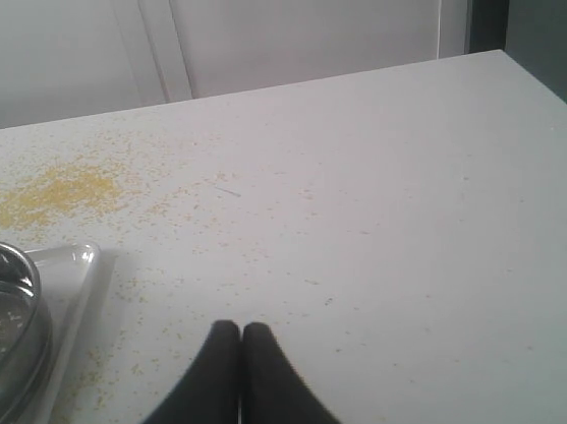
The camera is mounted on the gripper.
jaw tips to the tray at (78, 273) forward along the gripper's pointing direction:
0.289 metres.
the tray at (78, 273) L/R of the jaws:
Left.
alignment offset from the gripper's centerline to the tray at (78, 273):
0.134 metres to the left, then 0.117 metres down.
